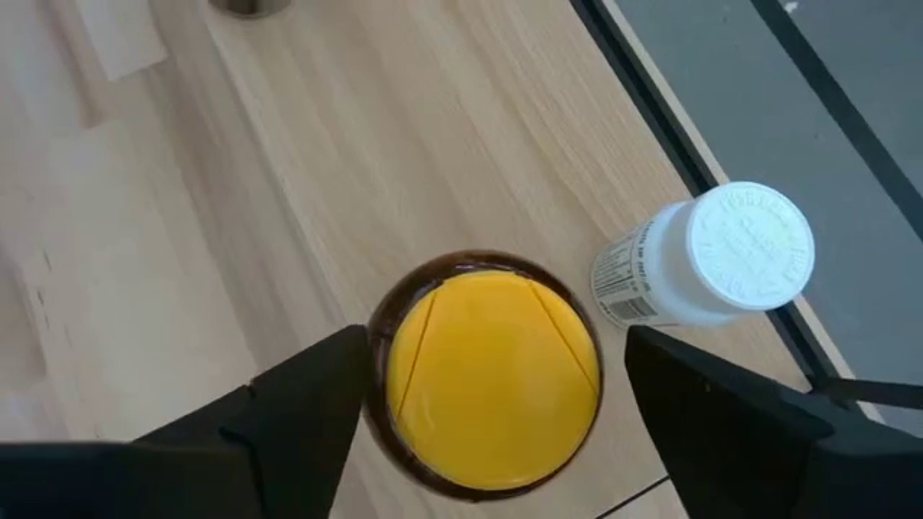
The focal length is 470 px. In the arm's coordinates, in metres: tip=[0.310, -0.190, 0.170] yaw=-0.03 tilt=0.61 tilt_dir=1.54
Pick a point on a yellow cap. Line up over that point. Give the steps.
Yellow cap: at (491, 371)
Spot straight below the gripper: (502, 342)
Offset right in the picture ≈ -0.004 m
Offset up in the picture ≈ -0.007 m
Picture right, in the arm's axes = (cos(yaw), sin(yaw)) = (cos(-0.03), sin(-0.03)) = (1.000, -0.030)
Picture up, in the arm's axes = (-sin(yaw), cos(yaw)) = (0.030, 1.000)
Move = offset right * picture right + offset up * picture up = -0.004 * (1.000, -0.030) + (-0.007) * (0.030, 1.000) = (-0.004, -0.007) m
New position = tip + move = (0.310, -0.190) + (-0.004, -0.007) = (0.306, -0.197) m
Distance to move = sqrt((-0.004)^2 + (-0.007)^2) = 0.008 m
Lined up before moving (within 0.02 m)? 0.008 < 0.02, so yes
